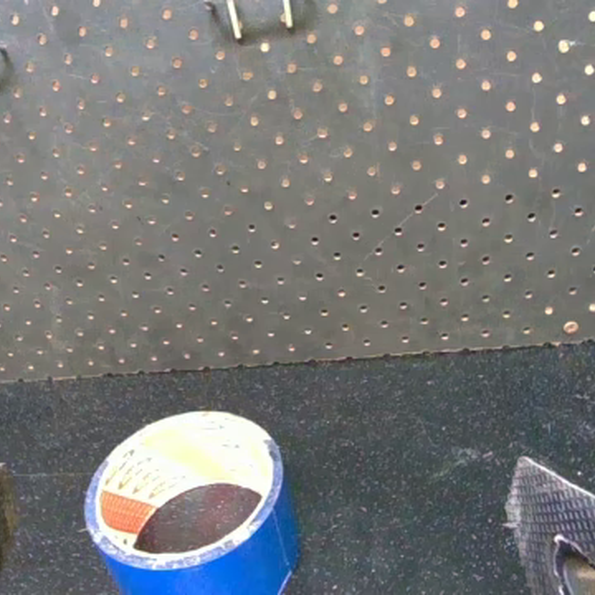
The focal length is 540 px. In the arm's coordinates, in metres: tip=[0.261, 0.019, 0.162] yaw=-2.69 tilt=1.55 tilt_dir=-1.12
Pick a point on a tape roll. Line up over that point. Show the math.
Tape roll: at (194, 506)
Spot straight below the gripper: below the picture
Gap right in the picture ≈ -0.065 m
Gap up in the picture ≈ 0.125 m
Picture right, in the arm's axes = (cos(yaw), sin(yaw)) = (cos(-2.69), sin(-2.69)) = (-0.900, -0.436)
Picture up, in the arm's axes = (-sin(yaw), cos(yaw)) = (0.436, -0.900)
Move = gap right × picture right + gap up × picture up = -0.065 × (-0.900, -0.436) + 0.125 × (0.436, -0.900) = (0.113, -0.084) m
New position = tip + move = (0.261, 0.019) + (0.113, -0.084) = (0.374, -0.065) m
Distance to move = √(0.113² + (-0.084)²) = 0.141 m
Lined up to begin with (within 0.02 m)? 0.141 ≥ 0.02, so no
